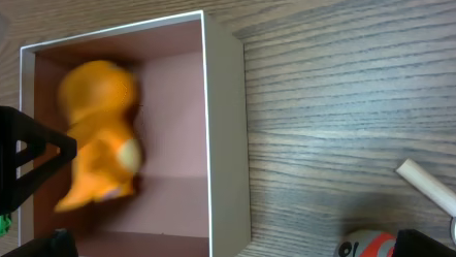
Input: Viewing the camera frame correctly, on which side of the gripper is the red ball toy, right or left?
Output: Right.
Input: Is 'go right' good advice for getting the gripper to the red ball toy, judging by the camera view?
Output: Yes.
